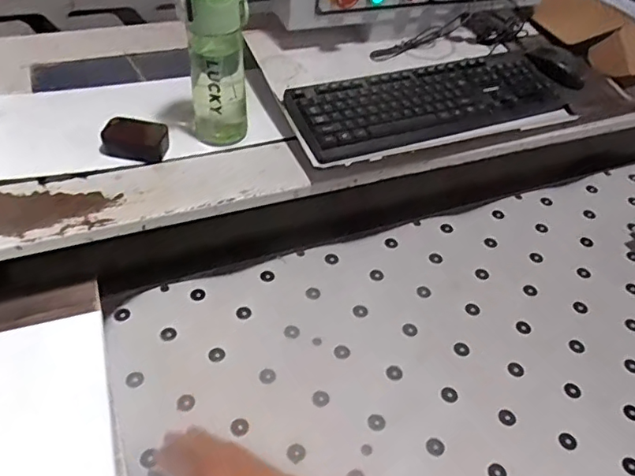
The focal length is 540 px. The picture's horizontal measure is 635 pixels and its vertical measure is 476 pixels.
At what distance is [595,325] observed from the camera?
73.6cm

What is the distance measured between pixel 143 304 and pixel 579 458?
1.839 feet

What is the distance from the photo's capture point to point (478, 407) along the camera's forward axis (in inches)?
25.65

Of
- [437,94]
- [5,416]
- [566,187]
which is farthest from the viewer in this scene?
[566,187]

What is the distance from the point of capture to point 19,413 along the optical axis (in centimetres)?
60.0

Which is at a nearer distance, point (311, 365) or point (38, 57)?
point (311, 365)

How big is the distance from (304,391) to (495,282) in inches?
12.94

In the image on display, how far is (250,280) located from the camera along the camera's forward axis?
0.755 meters

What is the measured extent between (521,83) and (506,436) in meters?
0.531

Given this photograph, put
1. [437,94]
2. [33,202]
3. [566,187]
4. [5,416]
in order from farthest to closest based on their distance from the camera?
[566,187] > [437,94] > [33,202] > [5,416]

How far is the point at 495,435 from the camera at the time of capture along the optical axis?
0.631m

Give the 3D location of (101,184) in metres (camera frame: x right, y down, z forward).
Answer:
(-0.277, -0.069, 0.689)

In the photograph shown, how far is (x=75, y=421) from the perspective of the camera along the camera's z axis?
599mm

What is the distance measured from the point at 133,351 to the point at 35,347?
0.114 meters

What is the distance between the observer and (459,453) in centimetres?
60.8

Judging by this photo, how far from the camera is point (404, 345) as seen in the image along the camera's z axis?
2.299 ft

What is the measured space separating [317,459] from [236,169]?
1.251ft

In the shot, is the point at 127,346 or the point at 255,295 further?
the point at 255,295

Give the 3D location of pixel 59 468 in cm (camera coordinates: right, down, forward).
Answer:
(-27.1, 24.3, 56.6)

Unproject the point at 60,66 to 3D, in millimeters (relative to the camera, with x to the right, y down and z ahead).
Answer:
(-409, -273, 857)

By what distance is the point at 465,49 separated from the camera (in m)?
0.904

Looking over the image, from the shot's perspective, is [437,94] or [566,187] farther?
[566,187]

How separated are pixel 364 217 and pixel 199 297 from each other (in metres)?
0.435
